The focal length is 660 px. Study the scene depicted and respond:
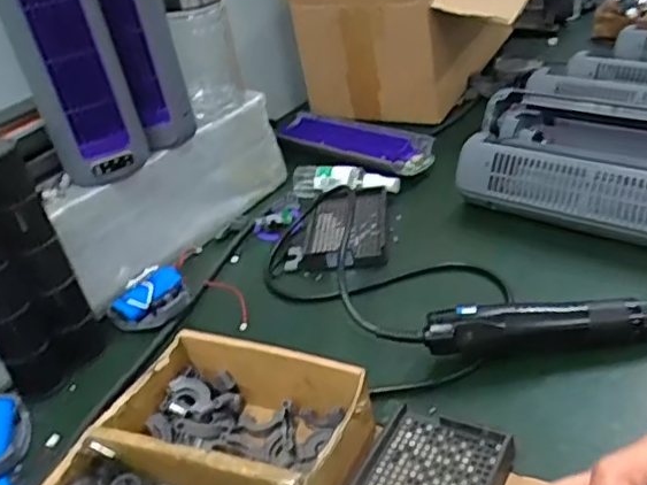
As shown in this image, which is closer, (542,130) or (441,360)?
(441,360)

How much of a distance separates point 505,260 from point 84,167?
43.1cm

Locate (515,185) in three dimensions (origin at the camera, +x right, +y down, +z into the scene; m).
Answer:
(0.213, -0.063, 0.718)

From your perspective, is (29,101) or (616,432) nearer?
(616,432)

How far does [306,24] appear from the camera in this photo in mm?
1000

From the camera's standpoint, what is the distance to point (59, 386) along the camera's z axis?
2.049 ft

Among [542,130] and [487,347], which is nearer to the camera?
[487,347]

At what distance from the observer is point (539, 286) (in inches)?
25.18

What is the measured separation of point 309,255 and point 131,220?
197 millimetres

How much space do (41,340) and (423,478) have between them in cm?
36.2

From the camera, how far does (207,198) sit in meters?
0.800

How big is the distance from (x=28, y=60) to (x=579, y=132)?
59.9 centimetres

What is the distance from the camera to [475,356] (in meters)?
0.540

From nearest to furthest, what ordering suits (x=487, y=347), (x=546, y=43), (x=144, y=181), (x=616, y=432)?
(x=616, y=432)
(x=487, y=347)
(x=144, y=181)
(x=546, y=43)

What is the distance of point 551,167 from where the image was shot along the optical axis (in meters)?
0.700

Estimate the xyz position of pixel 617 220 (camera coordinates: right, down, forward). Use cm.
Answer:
(30.4, -2.3, 66.2)

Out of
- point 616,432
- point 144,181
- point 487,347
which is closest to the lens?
point 616,432

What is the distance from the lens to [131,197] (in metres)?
0.726

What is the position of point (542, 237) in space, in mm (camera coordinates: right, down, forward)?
(233, -6, 686)

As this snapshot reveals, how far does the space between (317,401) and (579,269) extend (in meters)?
0.298

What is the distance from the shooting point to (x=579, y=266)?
63.9 centimetres

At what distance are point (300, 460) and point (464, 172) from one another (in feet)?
1.256

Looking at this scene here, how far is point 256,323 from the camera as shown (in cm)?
66.2
